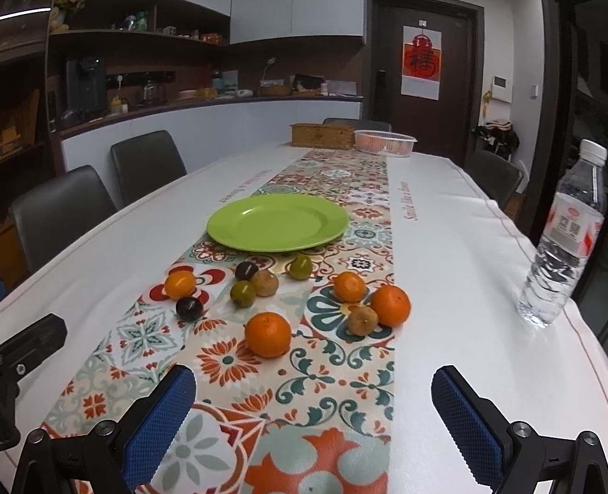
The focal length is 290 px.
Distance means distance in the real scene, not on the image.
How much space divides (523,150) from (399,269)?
2.052 m

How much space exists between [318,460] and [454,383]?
12.2 centimetres

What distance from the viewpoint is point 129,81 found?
132.4 cm

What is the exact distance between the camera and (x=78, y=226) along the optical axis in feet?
2.378

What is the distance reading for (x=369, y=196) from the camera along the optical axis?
604mm

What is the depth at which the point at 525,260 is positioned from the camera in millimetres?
389

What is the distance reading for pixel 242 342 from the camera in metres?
0.249

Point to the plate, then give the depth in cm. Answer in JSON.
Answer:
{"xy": [277, 222], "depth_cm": 46.5}

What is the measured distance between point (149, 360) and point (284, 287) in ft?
0.545

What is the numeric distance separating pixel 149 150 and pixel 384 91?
1.941 meters

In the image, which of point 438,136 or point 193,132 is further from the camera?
point 438,136

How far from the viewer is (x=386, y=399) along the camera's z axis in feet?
0.634

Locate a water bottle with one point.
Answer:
(562, 243)

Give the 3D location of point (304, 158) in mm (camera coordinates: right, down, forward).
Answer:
(-1, -306, 959)

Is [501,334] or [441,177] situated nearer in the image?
[501,334]

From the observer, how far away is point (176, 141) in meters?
1.371

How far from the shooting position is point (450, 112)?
6.837 feet

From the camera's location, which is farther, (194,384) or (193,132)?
(193,132)

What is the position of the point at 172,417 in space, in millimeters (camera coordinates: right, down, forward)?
(-47, 57, 79)
